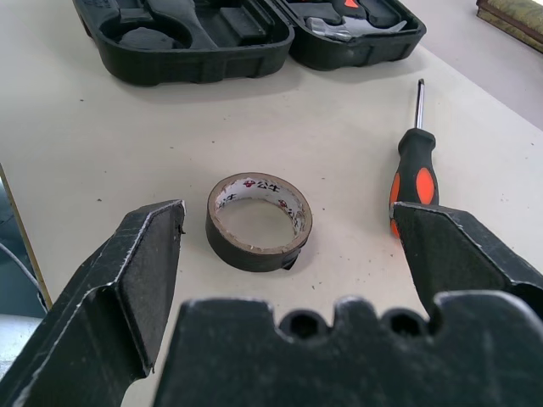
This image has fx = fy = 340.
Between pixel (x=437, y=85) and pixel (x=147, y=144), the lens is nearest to pixel (x=147, y=144).
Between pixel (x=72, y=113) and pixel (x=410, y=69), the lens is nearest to pixel (x=72, y=113).
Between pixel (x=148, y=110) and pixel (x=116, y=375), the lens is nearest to pixel (x=116, y=375).
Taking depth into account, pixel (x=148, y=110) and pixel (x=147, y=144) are 30 millimetres apart.
